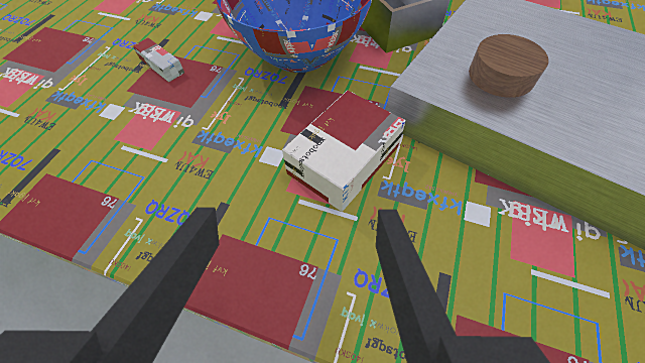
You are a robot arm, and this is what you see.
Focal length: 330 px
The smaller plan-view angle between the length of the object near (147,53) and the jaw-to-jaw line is 42°.
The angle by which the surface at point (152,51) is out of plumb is 89°.
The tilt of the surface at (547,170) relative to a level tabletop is 90°.
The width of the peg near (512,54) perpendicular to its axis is 45 millimeters.
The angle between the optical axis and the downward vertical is 33°.
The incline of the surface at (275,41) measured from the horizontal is 77°.
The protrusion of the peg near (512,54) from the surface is 18 millimeters.
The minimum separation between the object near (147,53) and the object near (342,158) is 154 millimeters.
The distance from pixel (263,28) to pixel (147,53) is 110 millimeters.
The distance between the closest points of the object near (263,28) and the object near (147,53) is 59 millimeters.
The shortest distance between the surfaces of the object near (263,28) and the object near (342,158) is 39 millimeters.
